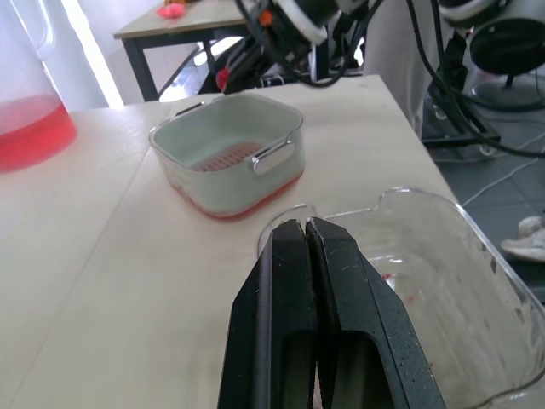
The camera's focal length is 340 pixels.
Input: Of the two, the spot at (26,129) and the spot at (524,233), which one is farther back?
Output: spot at (524,233)
Input: Find the difference in distance from the camera, the spot at (197,367) versus the spot at (409,339). Report lengths in inches. Round it.
Output: 7
Input: Judge whether the spot at (6,344) lies more than 6 in away from the camera.
Output: Yep
Input: Looking at this photo, what's the depth of the spot at (229,243)? Report lengths in inches. Round it.
Output: 13
Input: the camera and the spot at (208,198) less than 9.6 in apart?
Output: Nope
